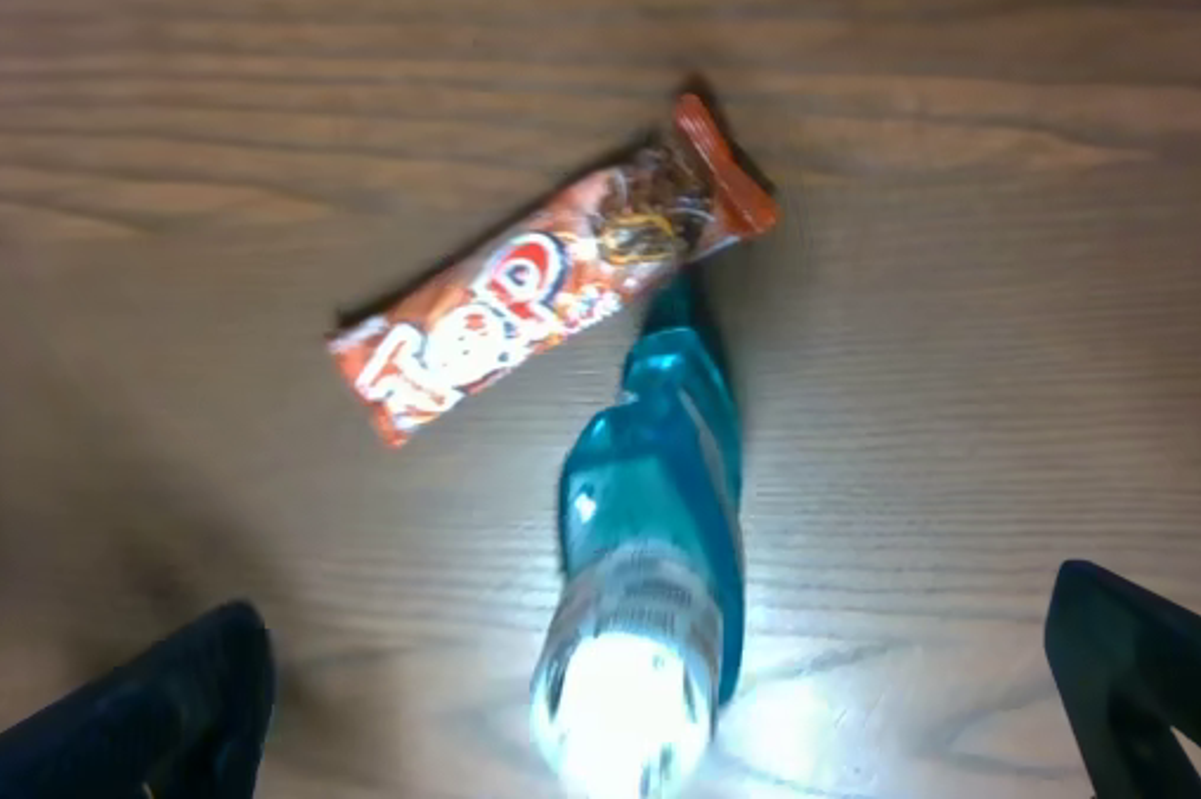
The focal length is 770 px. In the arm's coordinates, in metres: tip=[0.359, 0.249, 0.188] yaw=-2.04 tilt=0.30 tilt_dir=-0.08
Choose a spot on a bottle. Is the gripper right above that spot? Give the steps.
Bottle: at (634, 679)
Spot straight below the gripper: (673, 489)
Gap right in the picture ≈ -0.003 m
Gap up in the picture ≈ -0.019 m
Picture right, in the arm's axes = (cos(yaw), sin(yaw)) = (cos(-2.04), sin(-2.04)) = (-0.452, -0.892)
Picture up, in the arm's axes = (-sin(yaw), cos(yaw)) = (0.892, -0.452)
Move = gap right × picture right + gap up × picture up = -0.003 × (-0.452, -0.892) + (-0.019) × (0.892, -0.452) = (-0.016, 0.011) m
Goal = tip + move = (0.359, 0.249) + (-0.016, 0.011) = (0.343, 0.260) m
Length of the move = √((-0.016)² + 0.011²) = 0.019 m
Lined up (within 0.02 m)? 0.019 < 0.02, so yes
